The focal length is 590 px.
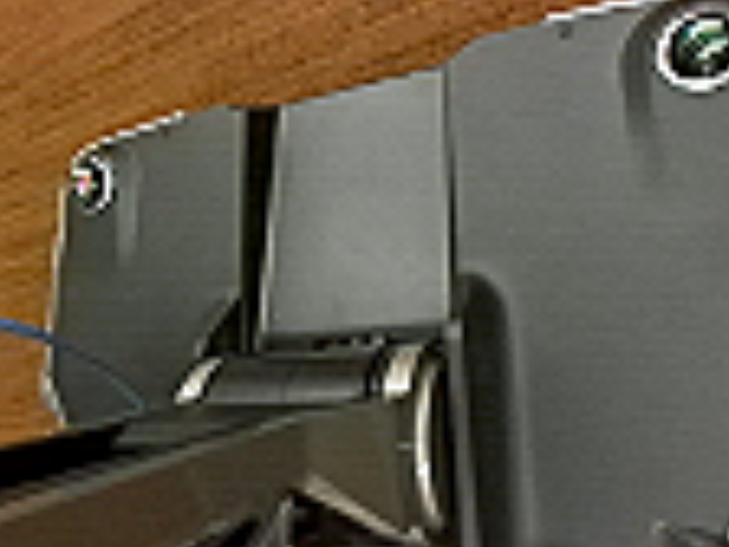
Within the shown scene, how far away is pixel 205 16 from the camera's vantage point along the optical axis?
0.86 m

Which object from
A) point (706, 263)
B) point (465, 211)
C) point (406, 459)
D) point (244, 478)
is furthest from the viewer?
point (465, 211)

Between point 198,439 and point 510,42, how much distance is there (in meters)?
0.36

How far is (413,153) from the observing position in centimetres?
48.4

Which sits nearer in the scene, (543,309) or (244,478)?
(244,478)

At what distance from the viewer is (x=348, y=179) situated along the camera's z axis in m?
0.51

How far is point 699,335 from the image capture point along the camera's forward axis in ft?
1.17

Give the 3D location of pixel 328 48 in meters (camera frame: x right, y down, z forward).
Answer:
(-0.046, -0.293, 0.771)

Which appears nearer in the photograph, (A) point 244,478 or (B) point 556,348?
(A) point 244,478

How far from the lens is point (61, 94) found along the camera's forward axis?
3.197 ft

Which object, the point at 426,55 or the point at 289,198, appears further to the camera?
the point at 426,55

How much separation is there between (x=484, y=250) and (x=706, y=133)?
0.16 metres

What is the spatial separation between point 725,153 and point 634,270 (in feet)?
0.30

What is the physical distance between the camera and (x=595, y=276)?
385 mm

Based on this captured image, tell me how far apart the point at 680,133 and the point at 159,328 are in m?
0.44

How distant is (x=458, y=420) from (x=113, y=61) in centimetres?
83.5

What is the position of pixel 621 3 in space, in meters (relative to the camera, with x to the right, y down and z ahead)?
(0.181, -0.190, 0.410)

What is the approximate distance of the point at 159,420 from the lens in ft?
0.95

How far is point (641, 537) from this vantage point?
0.35 metres

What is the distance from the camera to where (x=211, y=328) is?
0.51m

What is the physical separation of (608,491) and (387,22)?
0.60 m

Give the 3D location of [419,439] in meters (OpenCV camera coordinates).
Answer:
(0.031, 0.092, 0.324)

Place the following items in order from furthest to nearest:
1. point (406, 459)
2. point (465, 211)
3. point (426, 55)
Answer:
point (426, 55) → point (465, 211) → point (406, 459)
